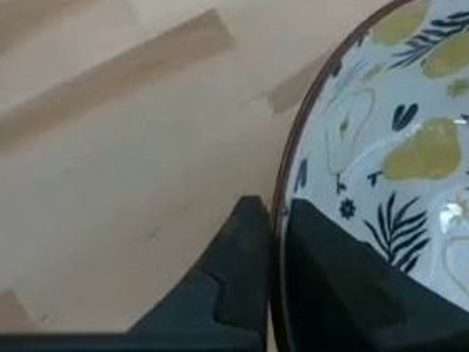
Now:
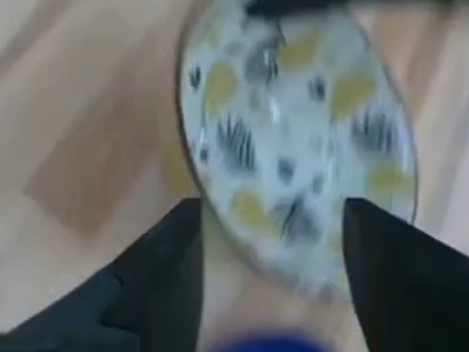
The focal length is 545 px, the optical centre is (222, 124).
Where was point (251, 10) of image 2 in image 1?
moved
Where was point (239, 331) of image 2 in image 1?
out of view
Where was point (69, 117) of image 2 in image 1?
hidden
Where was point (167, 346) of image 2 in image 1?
on the gripper
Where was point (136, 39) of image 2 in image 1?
out of view
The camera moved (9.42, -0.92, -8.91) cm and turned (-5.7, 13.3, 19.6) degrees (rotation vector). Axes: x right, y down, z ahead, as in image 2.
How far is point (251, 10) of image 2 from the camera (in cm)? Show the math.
In image 1: it moved, so can't triangulate
Depth by eye ≈ 21.4 cm
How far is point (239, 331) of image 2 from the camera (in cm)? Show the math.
In image 1: out of view, so can't triangulate
Depth by eye ≈ 31.2 cm
